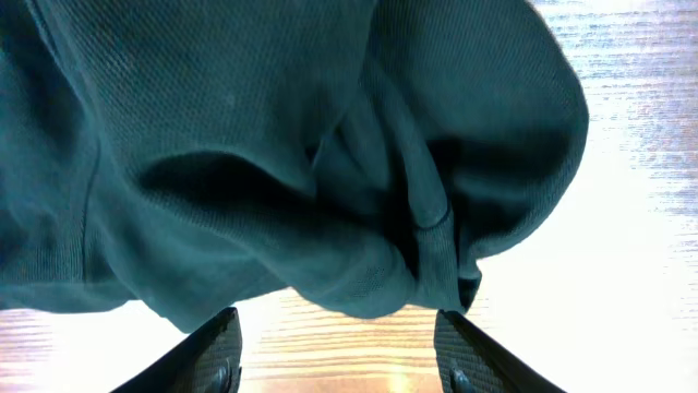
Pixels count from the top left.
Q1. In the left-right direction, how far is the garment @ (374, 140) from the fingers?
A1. Best guess: 11 mm right.

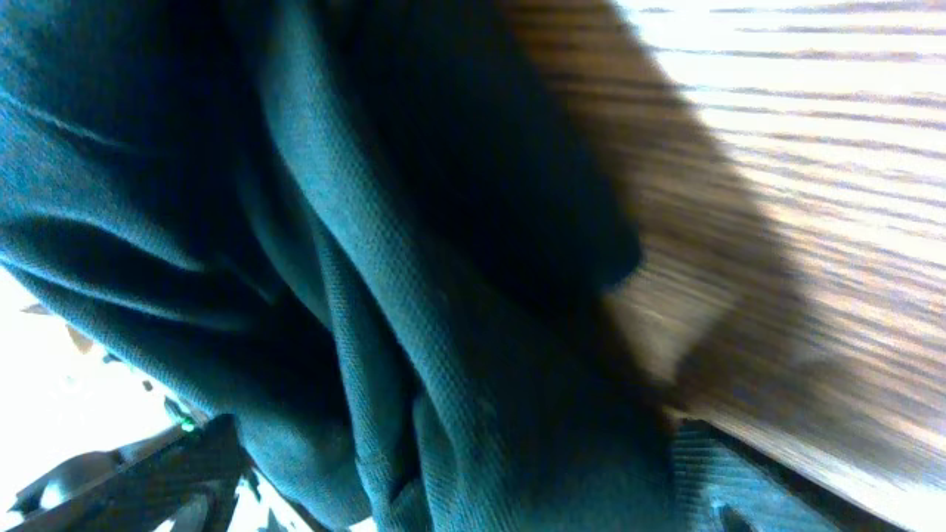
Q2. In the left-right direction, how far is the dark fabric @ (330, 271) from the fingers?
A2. Best guess: 27 mm left.

